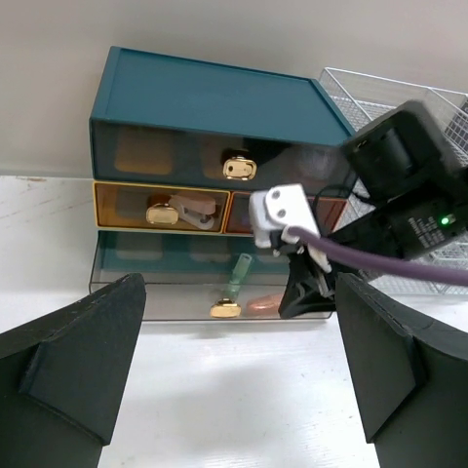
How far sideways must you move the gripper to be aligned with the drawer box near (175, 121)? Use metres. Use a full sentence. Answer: Relative to the jaws, the side-to-side position of the drawer box near (175, 121) is 0.078 m left.
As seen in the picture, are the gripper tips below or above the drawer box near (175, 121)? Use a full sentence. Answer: In the picture, the gripper tips are below the drawer box near (175, 121).
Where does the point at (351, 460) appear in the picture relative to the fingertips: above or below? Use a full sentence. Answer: The point at (351, 460) appears below the fingertips in the picture.
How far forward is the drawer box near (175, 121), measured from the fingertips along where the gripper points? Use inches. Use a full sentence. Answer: In the pointing direction, the distance still to close between the jaws and the drawer box near (175, 121) is 11.0 in.
